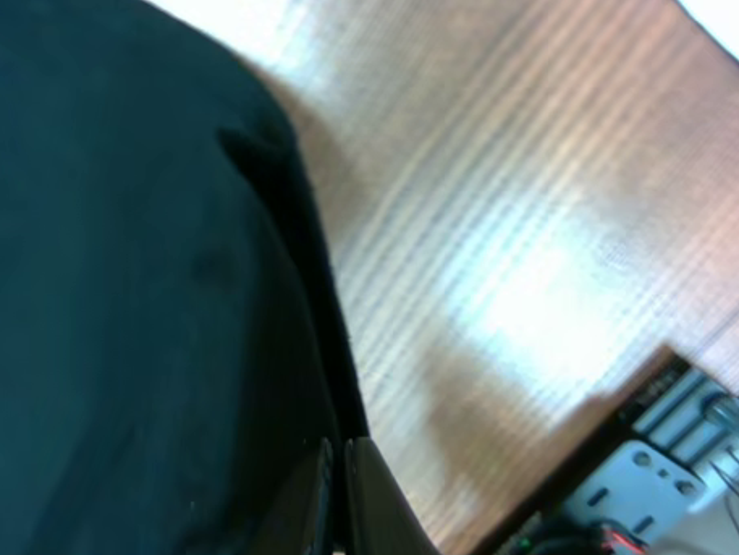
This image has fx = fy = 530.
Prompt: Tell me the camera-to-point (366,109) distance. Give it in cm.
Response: I'd estimate 26.6 centimeters.

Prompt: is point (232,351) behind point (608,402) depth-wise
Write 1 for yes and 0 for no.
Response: 0

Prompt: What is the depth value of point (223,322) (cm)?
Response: Roughly 28.8 centimeters from the viewpoint.

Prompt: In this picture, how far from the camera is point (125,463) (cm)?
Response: 29.8 centimeters from the camera.

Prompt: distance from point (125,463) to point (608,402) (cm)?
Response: I get 29.8 centimeters.

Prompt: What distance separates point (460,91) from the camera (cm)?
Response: Around 26.6 centimeters.

